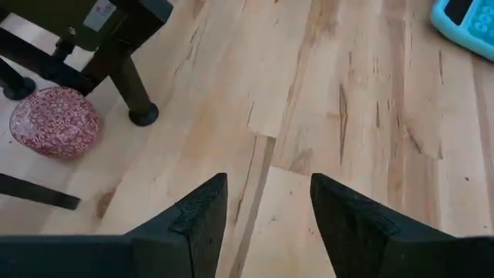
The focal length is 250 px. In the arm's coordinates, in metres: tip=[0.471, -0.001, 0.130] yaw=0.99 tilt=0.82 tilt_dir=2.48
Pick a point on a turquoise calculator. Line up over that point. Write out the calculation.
Turquoise calculator: pixel (461, 18)
Spot straight below the gripper: (248, 227)
Offset right in the image ≈ 0.278 m
Offset up in the image ≈ 0.258 m
Image right, in the arm's axes = (cos(yaw), sin(yaw)) = (cos(0.99), sin(0.99)) = (0.549, 0.836)
Image up, in the arm's axes = (-sin(yaw), cos(yaw)) = (-0.836, 0.549)
Move = offset right · image right + offset up · image up = 0.278 · (0.549, 0.836) + 0.258 · (-0.836, 0.549) = (-0.063, 0.374) m
Goal = tip + move = (0.471, -0.001) + (-0.063, 0.374) = (0.408, 0.373) m
Length of the move = √((-0.063)² + 0.374²) = 0.379 m
Lined up before the move (within 0.02 m)? 0.379 ≥ 0.02, so no
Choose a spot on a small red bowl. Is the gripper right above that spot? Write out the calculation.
Small red bowl: pixel (55, 123)
Spot straight below the gripper: (248, 227)
Offset right in the image ≈ -0.166 m
Offset up in the image ≈ 0.075 m
Image right, in the arm's axes = (cos(yaw), sin(yaw)) = (cos(0.99), sin(0.99)) = (0.549, 0.836)
Image up, in the arm's axes = (-sin(yaw), cos(yaw)) = (-0.836, 0.549)
Move = offset right · image right + offset up · image up = -0.166 · (0.549, 0.836) + 0.075 · (-0.836, 0.549) = (-0.154, -0.098) m
Goal = tip + move = (0.471, -0.001) + (-0.154, -0.098) = (0.317, -0.099) m
Length of the move = √((-0.154)² + (-0.098)²) = 0.183 m
Lined up (within 0.02 m)? 0.183 ≥ 0.02, so no
